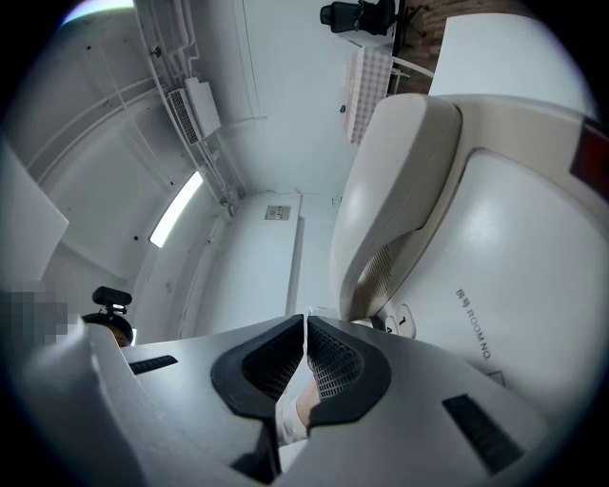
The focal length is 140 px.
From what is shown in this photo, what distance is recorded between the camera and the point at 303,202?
3323mm

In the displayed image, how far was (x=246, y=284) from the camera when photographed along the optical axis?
2.36 meters

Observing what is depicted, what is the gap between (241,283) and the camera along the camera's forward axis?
236.3cm

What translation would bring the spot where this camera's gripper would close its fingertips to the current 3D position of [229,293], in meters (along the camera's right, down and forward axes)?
(-1.304, 0.759, 2.168)

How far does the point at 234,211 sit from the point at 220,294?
74.13 inches

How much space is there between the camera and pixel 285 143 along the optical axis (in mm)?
2348

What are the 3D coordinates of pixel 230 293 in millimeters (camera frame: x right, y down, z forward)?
(-1292, 811, 2275)

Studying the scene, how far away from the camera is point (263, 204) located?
3.27 meters

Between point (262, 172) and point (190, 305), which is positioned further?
point (262, 172)

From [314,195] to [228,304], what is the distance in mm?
3008

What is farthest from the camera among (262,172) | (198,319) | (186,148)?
(262,172)

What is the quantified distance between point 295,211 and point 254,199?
1134mm

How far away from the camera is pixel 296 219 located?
3038 mm

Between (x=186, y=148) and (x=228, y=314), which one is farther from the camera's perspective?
(x=228, y=314)

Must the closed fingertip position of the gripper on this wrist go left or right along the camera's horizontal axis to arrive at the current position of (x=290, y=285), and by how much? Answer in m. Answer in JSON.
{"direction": "left", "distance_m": 0.239}

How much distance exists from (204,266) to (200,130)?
88.60 inches

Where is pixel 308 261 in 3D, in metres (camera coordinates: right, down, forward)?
(0.075, 0.264, 2.665)

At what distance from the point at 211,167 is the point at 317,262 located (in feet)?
8.92

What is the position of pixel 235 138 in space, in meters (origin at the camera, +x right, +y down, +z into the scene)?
(-1.346, -2.116, 2.229)

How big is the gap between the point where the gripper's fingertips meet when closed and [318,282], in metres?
2.45

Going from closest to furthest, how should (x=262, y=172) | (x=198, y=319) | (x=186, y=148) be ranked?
(x=186, y=148) < (x=198, y=319) < (x=262, y=172)

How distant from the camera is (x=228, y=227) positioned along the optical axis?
2952 mm

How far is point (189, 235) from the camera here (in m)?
2.13

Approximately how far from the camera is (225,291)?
89.83 inches

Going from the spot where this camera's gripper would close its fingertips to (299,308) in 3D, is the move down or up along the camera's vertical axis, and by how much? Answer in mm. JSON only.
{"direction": "down", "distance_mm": 970}

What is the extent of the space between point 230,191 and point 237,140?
112.8 cm

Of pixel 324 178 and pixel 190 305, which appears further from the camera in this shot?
pixel 324 178
